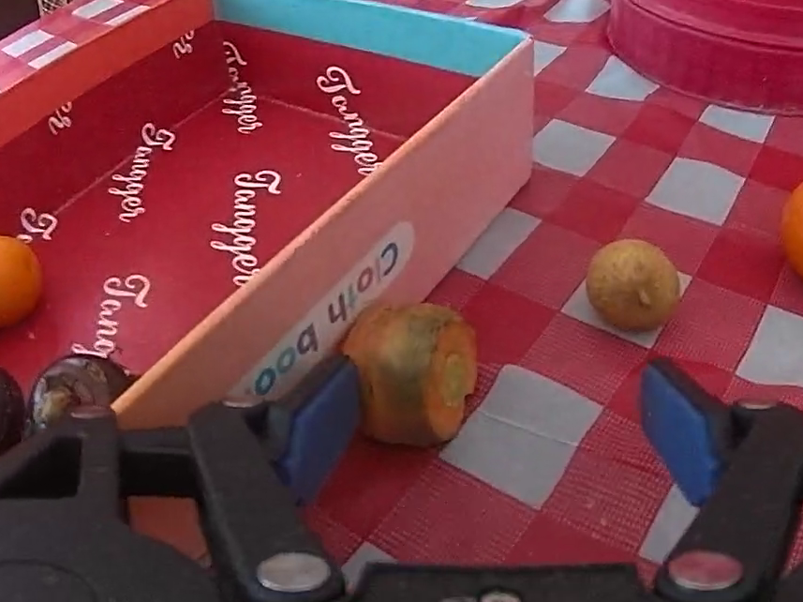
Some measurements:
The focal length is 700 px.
Starting at the carrot stub in the picture, which direction, right or left, leads horizontally to the yellowish fruit at x=632, y=284?
Answer: right
If the carrot stub slid into the yellowish fruit at x=632, y=284, which way would the yellowish fruit at x=632, y=284 get knocked from the camera's view, left or right?
Answer: right
